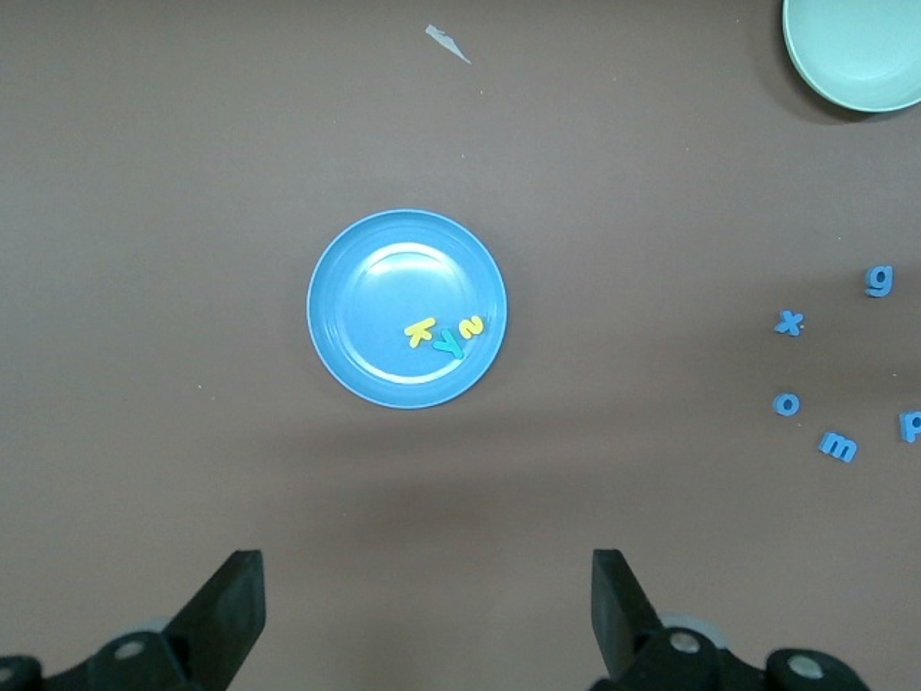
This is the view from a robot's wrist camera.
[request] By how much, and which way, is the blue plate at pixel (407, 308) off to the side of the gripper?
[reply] From here, 4.9 cm left.
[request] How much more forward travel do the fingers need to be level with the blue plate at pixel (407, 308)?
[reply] About 41.6 cm.
